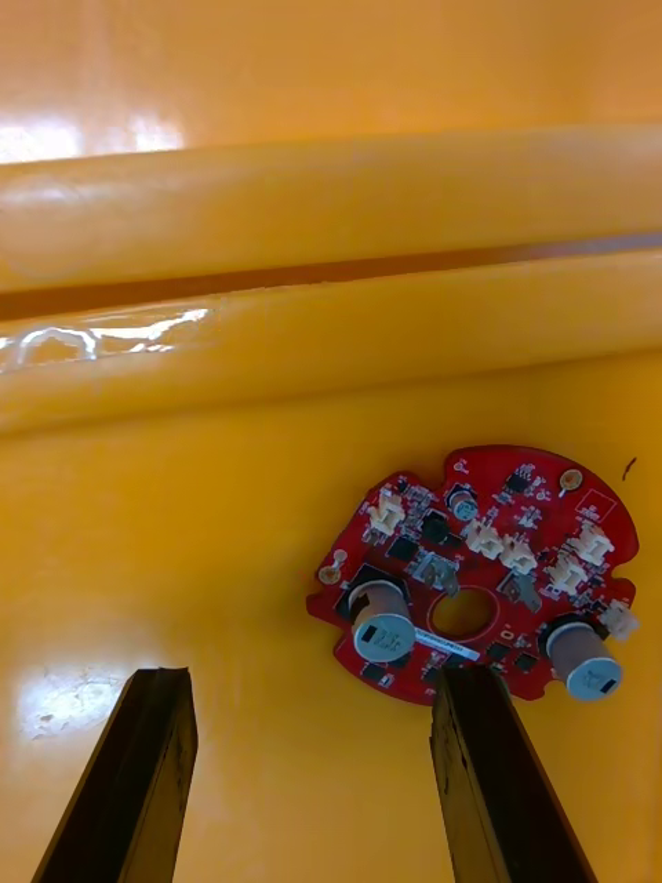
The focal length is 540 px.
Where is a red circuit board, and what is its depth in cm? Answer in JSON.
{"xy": [548, 504], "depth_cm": 14.5}
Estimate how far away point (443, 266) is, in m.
0.075
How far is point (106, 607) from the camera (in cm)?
15.0
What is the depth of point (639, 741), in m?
0.190
